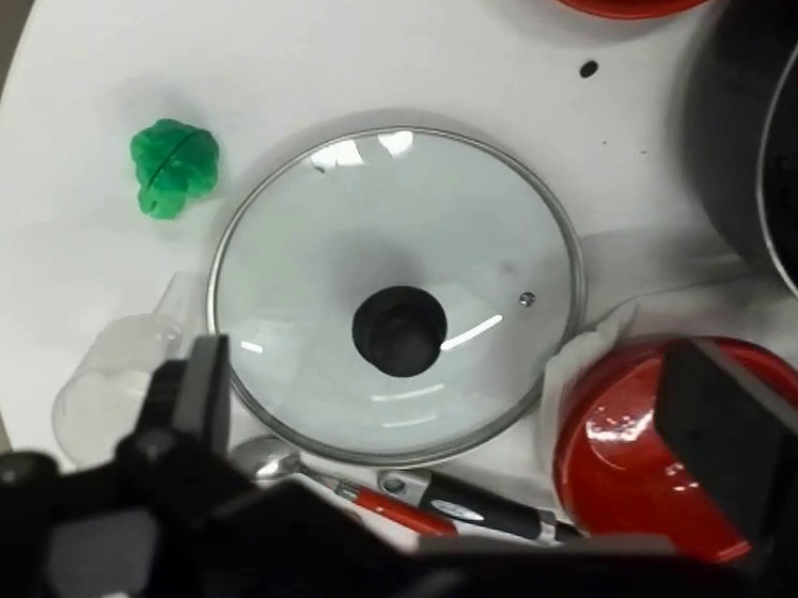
the green vegetable grasp width:
46 mm
range the green vegetable at (x=176, y=152) to the handle at (x=380, y=504):
312 mm
the green vegetable depth from viewpoint:
437 mm
estimated depth of the handle at (x=380, y=504):
587 mm
